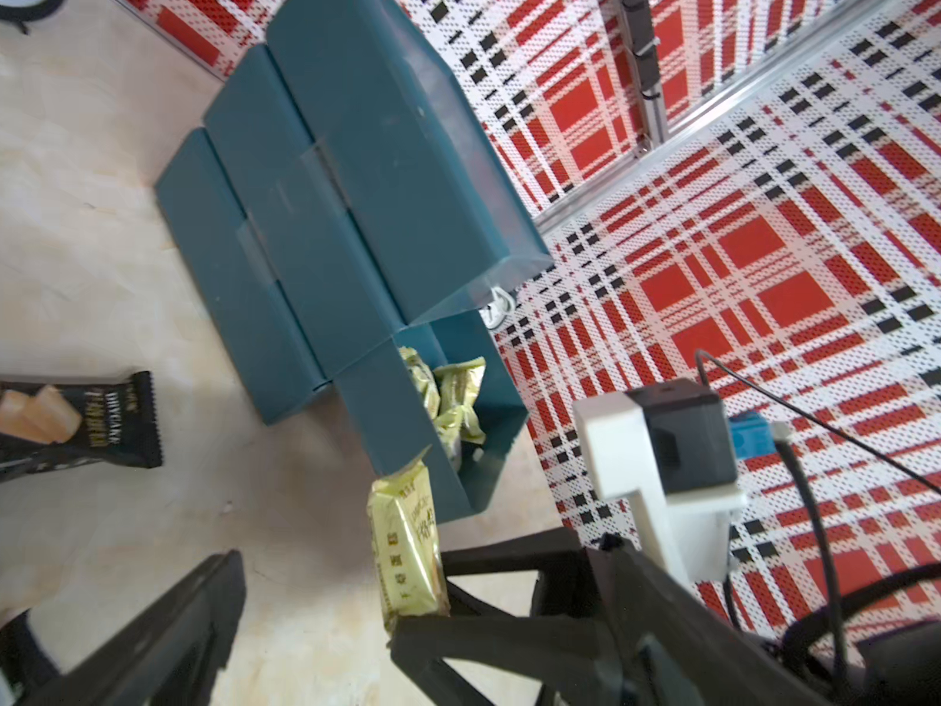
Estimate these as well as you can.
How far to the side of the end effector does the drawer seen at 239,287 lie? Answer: left: 14 centimetres
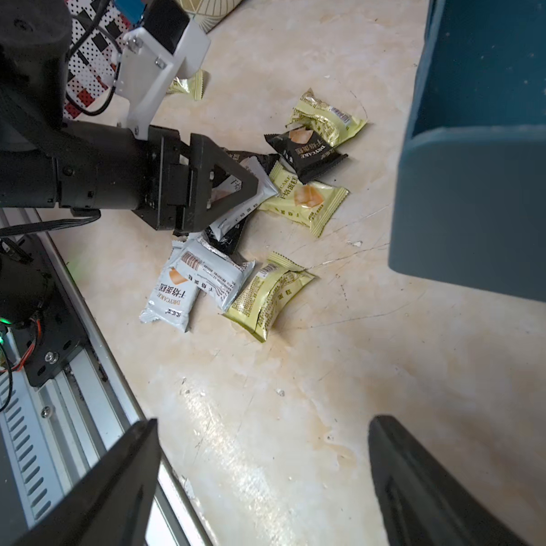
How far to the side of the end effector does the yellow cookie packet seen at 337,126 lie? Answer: right: 8 centimetres
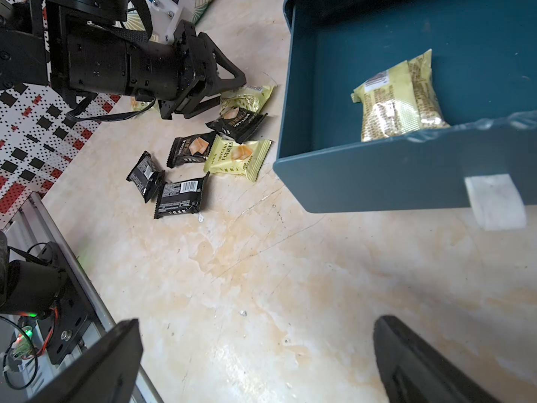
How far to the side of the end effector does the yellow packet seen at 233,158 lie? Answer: left: 3 centimetres
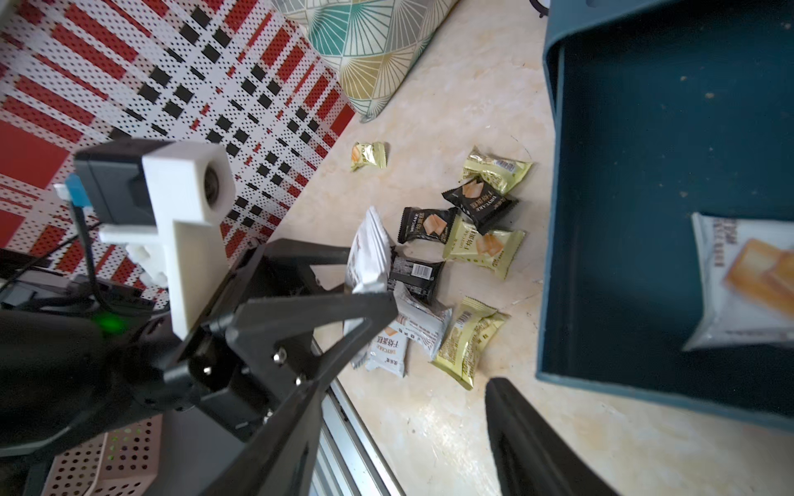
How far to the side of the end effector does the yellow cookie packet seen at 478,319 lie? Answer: right: 8 centimetres
